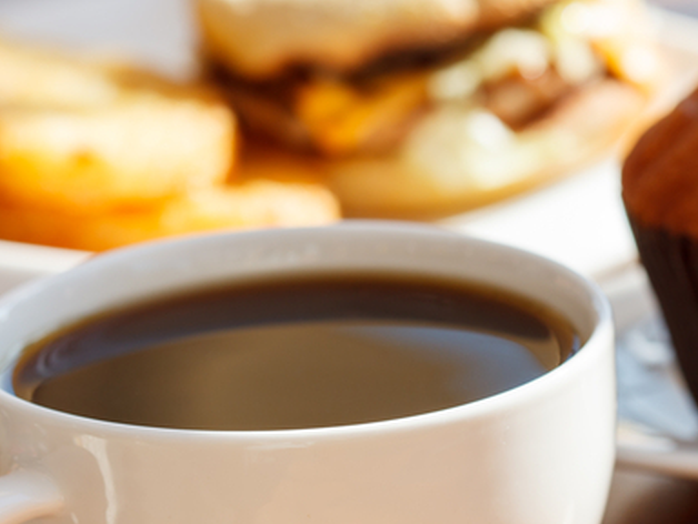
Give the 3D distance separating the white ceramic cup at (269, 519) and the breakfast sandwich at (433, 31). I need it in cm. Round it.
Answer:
30 cm
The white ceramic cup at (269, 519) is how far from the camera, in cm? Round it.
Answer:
41 cm
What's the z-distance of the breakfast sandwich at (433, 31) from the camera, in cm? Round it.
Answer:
70 cm
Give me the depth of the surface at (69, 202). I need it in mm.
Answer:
622 mm
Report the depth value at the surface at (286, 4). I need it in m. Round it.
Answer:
0.70 m
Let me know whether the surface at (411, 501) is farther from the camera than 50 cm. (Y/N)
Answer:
N
